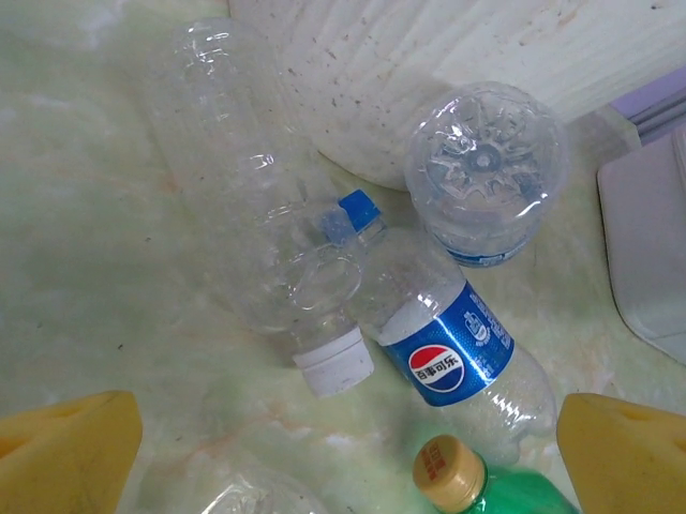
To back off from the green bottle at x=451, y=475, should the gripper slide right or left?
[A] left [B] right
[A]
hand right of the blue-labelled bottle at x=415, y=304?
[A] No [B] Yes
[A]
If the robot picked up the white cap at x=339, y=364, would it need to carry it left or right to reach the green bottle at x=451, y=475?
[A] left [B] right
[B]
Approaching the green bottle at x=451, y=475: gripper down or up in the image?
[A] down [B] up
[A]
